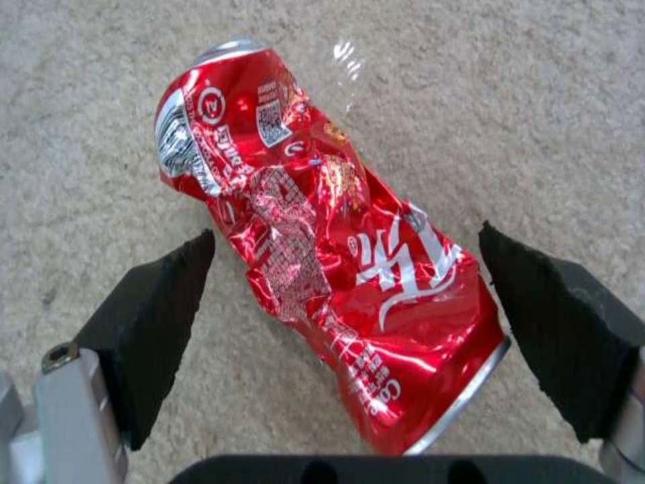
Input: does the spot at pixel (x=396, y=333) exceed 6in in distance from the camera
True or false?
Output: false
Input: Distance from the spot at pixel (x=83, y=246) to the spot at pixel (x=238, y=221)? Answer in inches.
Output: 3.7in
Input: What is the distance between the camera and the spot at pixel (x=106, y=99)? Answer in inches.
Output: 6.9in
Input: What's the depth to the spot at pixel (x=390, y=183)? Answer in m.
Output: 0.157m
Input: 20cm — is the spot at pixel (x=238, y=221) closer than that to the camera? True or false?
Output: true
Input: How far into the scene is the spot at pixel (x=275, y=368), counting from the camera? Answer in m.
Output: 0.142m
